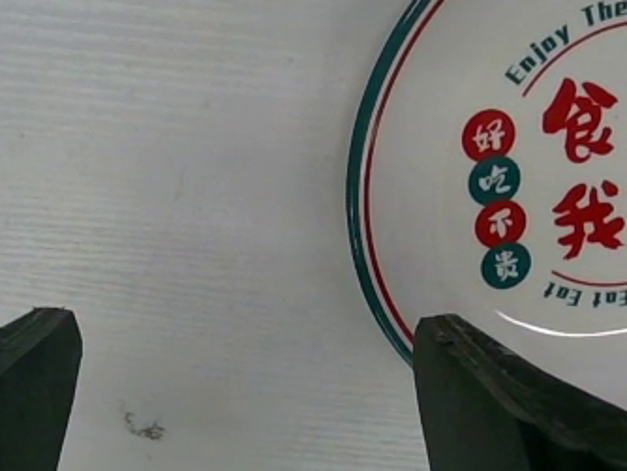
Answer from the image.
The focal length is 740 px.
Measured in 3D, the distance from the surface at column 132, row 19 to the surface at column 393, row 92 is 3in.
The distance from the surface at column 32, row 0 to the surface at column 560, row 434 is 8in.
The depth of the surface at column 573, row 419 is 4in.
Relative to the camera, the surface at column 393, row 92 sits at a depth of 10in.
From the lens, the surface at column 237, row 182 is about 10in away.
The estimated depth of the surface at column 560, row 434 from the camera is 3in.
